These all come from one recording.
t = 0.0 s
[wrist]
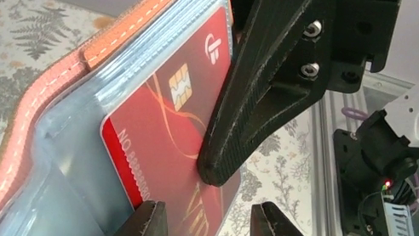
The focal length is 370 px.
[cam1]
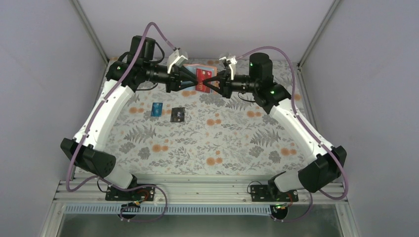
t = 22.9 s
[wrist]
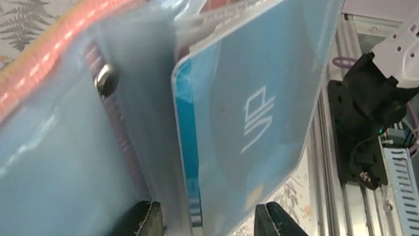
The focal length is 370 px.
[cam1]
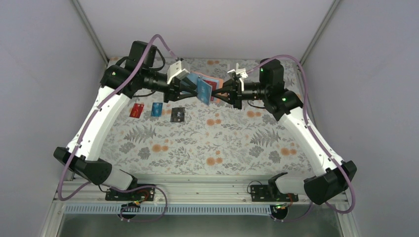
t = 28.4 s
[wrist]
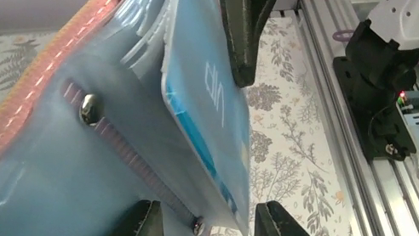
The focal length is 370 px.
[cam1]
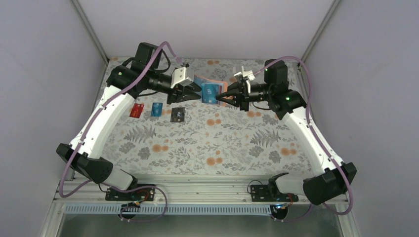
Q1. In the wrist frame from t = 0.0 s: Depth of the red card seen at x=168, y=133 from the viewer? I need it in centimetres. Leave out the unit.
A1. 9.6

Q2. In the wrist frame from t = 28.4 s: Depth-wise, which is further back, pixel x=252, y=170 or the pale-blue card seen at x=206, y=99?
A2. pixel x=252, y=170

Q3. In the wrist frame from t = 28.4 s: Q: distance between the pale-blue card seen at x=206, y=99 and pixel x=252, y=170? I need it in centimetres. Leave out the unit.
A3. 45.0

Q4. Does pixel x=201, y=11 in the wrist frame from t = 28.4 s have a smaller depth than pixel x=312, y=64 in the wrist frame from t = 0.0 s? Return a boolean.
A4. True

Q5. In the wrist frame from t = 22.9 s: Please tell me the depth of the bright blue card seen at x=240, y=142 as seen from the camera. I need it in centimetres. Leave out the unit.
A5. 9.5

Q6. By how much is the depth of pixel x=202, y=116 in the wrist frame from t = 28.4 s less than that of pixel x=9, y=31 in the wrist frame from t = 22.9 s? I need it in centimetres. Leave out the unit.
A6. 56.6

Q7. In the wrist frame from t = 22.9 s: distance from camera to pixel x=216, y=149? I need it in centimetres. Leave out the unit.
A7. 8.8

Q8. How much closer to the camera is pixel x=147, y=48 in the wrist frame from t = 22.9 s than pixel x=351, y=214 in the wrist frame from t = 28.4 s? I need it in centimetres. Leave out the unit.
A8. 42.0

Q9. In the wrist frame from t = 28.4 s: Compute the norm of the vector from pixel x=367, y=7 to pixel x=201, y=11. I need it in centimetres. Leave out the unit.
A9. 74.0

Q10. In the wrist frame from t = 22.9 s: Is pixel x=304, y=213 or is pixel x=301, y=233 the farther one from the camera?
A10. pixel x=304, y=213

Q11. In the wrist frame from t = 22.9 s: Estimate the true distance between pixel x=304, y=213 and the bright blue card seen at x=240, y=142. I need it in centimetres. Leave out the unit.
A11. 46.3

